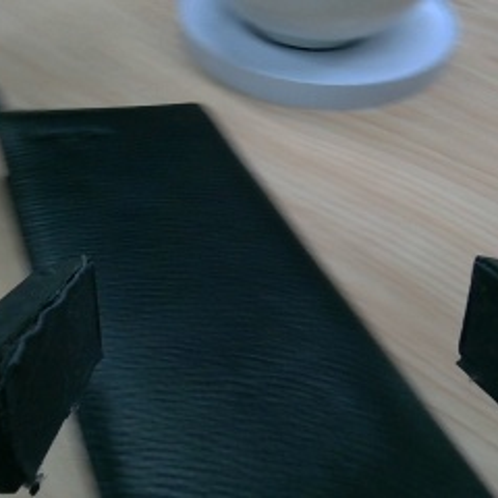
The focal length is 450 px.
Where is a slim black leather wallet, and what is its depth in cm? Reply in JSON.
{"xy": [250, 399], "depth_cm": 13.5}
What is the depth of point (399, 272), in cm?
17.5
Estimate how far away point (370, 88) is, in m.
0.228
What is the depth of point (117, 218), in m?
0.169
